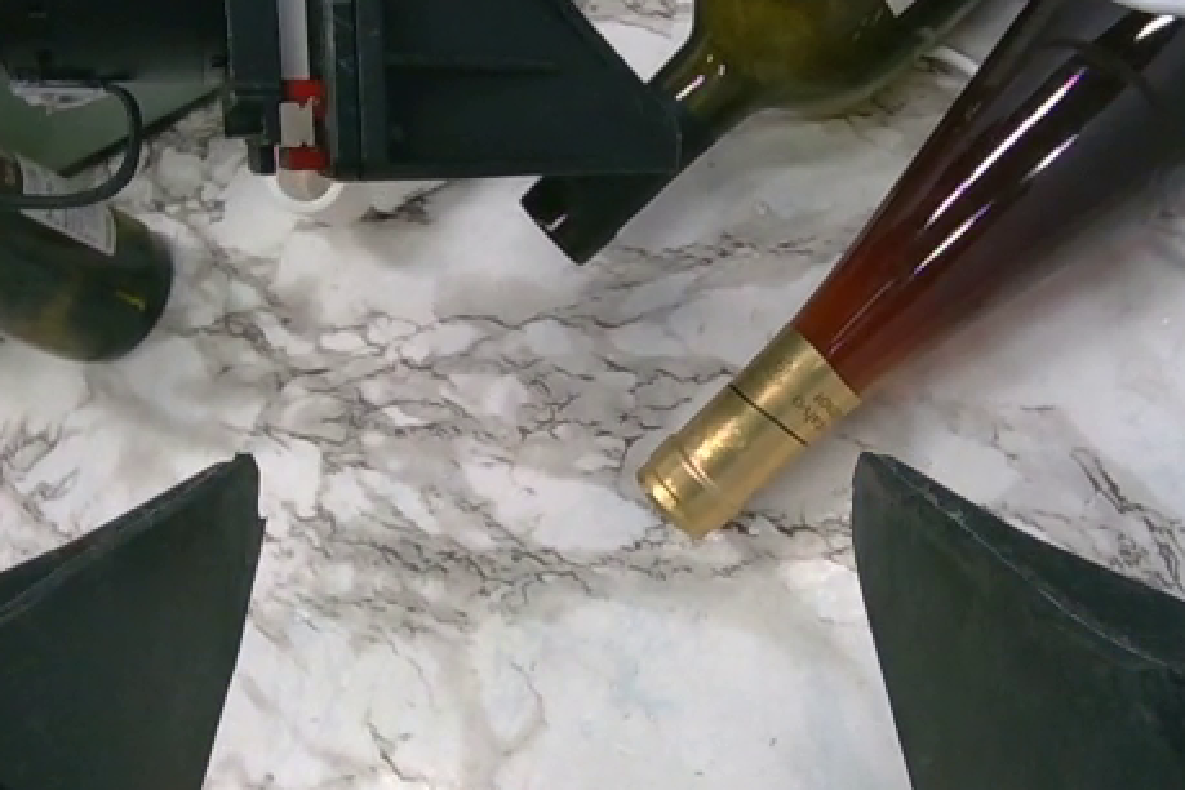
Query: The green wine bottle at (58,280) is fixed in place. Closer to the camera or farther from it: which way does the gold cap at (706,471) have to go to reach it?
1) closer
2) farther
Result: 2) farther
Query: Is the gold cap at (706,471) wider than 52 millimeters in width?
1) Yes
2) No
Result: 2) No
Query: Should the green wine bottle go left or right if it is to be horizontally centred in this photo?
1) left
2) right
Result: 2) right
Query: If the robot picked up the green wine bottle, would it need to carry it left or right to reach the gold cap at (706,471)?
1) left
2) right
Result: 2) right
Query: For moving the green wine bottle to the gold cap at (706,471), state the direction in the image: up or down.
1) up
2) down
Result: 2) down
